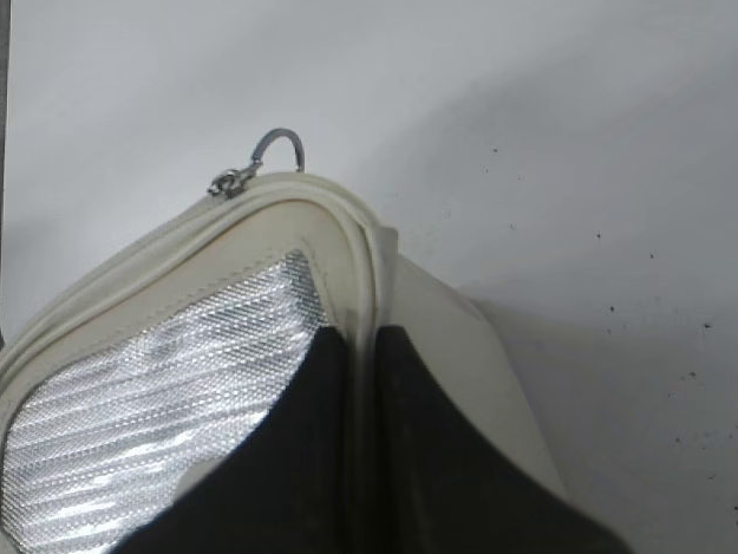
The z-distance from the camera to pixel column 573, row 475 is 23.6 cm.
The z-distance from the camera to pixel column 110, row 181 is 40.5 cm.
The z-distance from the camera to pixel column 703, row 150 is 24.1 cm.
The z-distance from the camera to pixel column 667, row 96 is 25.1 cm.
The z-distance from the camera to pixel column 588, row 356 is 24.3 cm.
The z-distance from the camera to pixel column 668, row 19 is 25.6 cm.
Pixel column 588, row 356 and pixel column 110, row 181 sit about 33.2 cm from each other.
